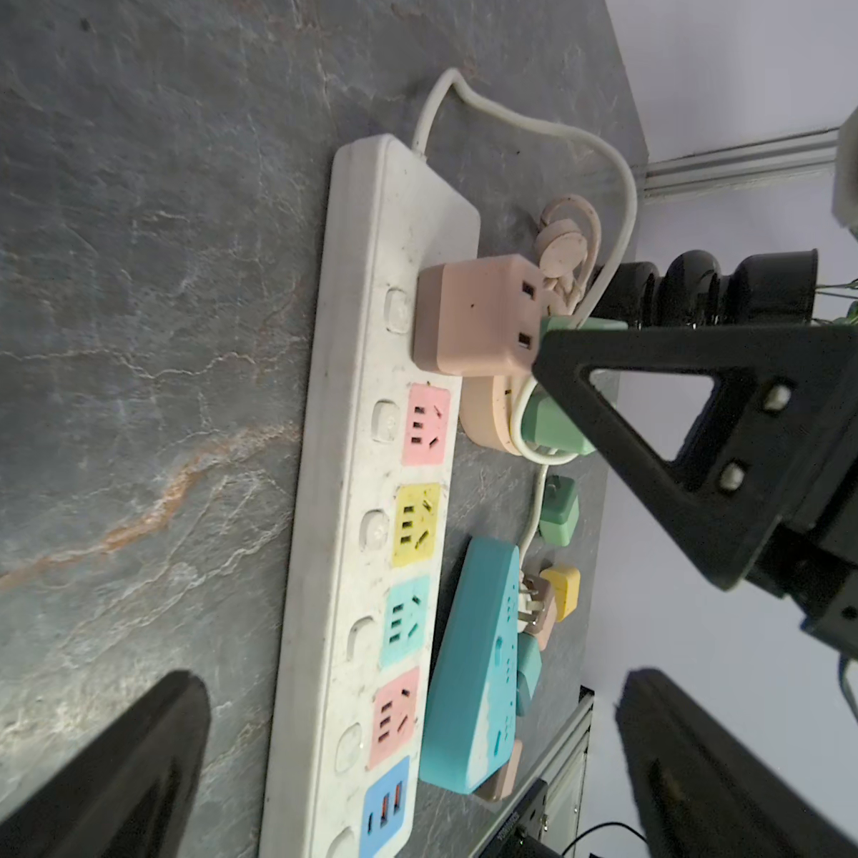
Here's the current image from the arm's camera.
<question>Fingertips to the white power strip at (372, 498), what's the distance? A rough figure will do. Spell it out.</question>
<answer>ninety-seven millimetres</answer>
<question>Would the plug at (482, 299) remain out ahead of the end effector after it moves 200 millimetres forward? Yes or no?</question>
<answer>no</answer>
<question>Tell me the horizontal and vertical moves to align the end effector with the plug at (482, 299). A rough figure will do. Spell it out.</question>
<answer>right twenty-nine millimetres, up forty-five millimetres</answer>
